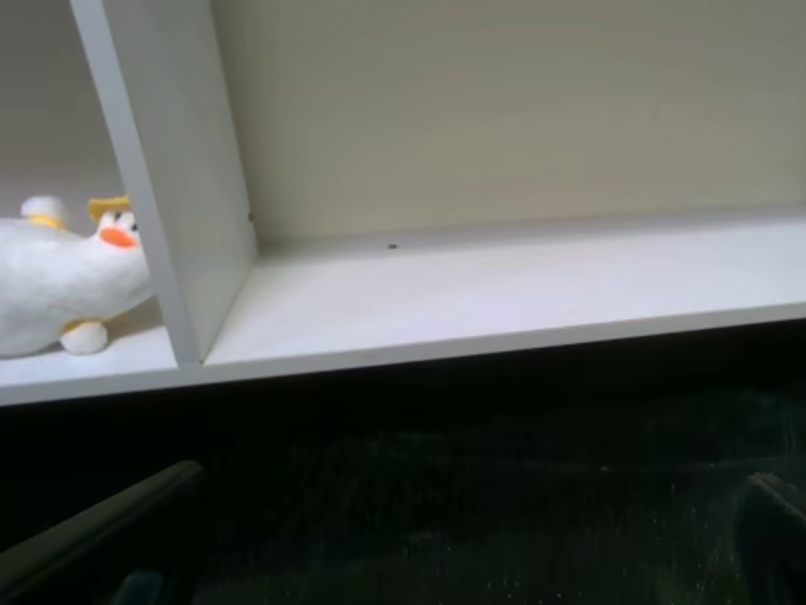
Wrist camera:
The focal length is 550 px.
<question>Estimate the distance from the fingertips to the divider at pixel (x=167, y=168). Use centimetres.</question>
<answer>~25.4 cm</answer>
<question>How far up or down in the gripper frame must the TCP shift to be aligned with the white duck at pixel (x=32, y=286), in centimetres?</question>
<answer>down by 5.1 cm</answer>
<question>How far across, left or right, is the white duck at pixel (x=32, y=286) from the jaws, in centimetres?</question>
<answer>left by 23.4 cm</answer>
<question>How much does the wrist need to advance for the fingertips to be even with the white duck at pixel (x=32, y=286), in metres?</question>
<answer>~0.178 m</answer>
